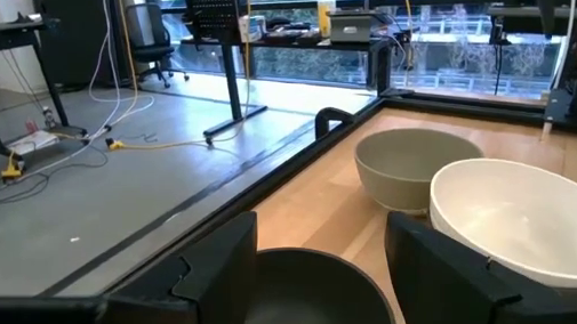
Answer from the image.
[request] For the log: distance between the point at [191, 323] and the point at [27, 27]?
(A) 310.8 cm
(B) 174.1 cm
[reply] A
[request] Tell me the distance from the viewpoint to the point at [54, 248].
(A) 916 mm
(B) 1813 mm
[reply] B
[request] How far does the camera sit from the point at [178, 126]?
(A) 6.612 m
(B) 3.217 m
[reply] B
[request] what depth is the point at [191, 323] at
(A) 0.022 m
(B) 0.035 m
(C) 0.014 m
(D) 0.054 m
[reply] D
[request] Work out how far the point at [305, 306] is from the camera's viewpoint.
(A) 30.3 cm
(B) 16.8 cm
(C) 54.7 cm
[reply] A
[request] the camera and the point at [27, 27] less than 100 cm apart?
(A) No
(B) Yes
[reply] A
